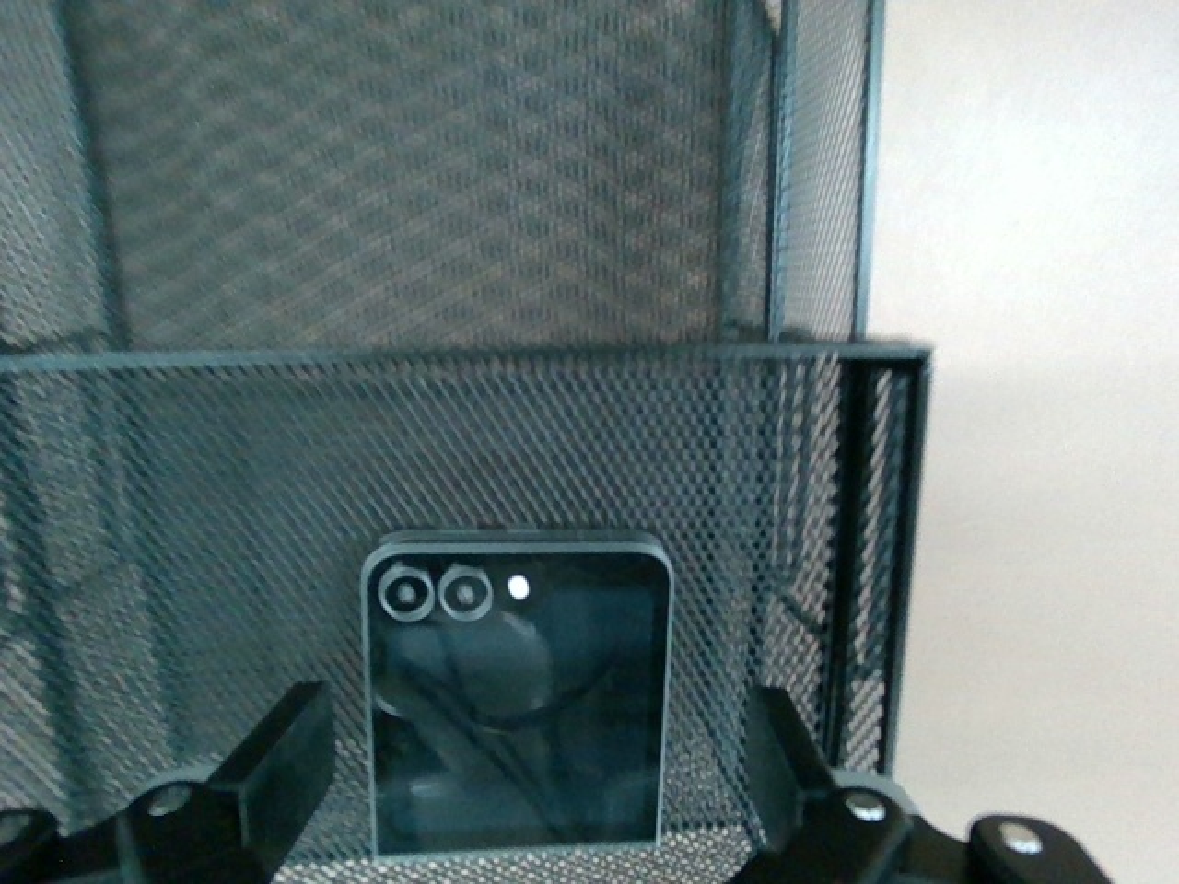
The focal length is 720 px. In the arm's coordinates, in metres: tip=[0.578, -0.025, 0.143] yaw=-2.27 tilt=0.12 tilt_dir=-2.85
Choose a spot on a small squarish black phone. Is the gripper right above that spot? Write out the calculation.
Small squarish black phone: at (516, 709)
Going straight down, the gripper lands at: (545, 684)
Gap right in the image ≈ -0.008 m
Gap up in the image ≈ -0.006 m
Image right, in the arm's axes = (cos(yaw), sin(yaw)) = (cos(-2.27), sin(-2.27)) = (-0.644, -0.765)
Image up, in the arm's axes = (-sin(yaw), cos(yaw)) = (0.765, -0.644)
Move = gap right × image right + gap up × image up = -0.008 × (-0.644, -0.765) + (-0.006) × (0.765, -0.644) = (0.001, 0.010) m
New position = tip + move = (0.578, -0.025) + (0.001, 0.010) = (0.579, -0.015) m
Distance to move = √(0.001² + 0.010²) = 0.010 m
Lined up (within 0.02 m)? 0.010 < 0.02, so yes
